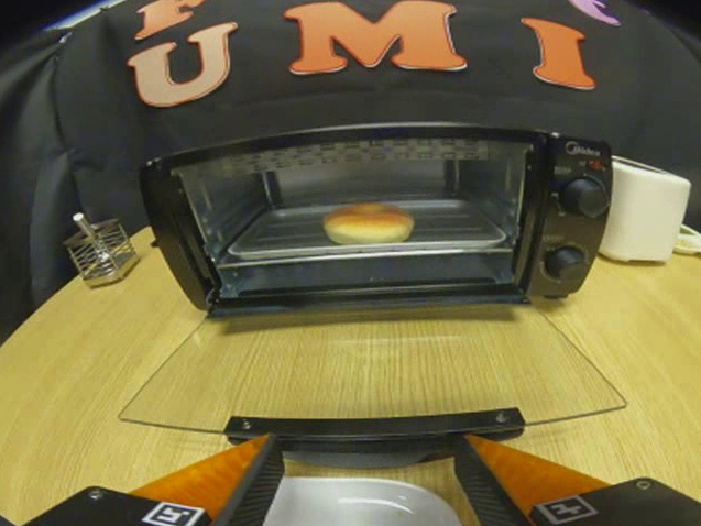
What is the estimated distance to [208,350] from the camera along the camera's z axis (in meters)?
0.306

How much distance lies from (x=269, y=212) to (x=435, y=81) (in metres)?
0.476

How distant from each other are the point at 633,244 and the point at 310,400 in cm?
41.8

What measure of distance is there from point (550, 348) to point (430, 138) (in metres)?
0.207

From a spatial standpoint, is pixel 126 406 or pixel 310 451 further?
pixel 126 406

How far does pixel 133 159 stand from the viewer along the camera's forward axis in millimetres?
802

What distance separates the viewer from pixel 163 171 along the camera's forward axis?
9.95 inches

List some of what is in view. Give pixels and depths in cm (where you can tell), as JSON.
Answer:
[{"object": "door", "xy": [372, 368], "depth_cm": 26.3}, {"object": "table", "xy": [697, 348]}, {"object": "oven", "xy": [378, 221], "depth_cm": 30.7}, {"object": "handle", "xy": [374, 424], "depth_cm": 17.5}]

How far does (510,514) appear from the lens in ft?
0.227

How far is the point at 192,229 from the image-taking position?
0.294 m

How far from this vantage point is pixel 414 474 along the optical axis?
174mm

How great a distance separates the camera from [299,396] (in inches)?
9.72

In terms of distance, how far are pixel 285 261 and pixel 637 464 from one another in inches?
13.10

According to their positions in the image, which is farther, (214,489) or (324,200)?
(324,200)

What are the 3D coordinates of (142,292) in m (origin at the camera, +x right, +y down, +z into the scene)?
(-0.285, 0.035, 0.435)

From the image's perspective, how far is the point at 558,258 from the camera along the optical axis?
256 millimetres

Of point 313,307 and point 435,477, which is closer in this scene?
point 435,477

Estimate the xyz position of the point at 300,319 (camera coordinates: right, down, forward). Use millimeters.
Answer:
(-46, 59, 326)
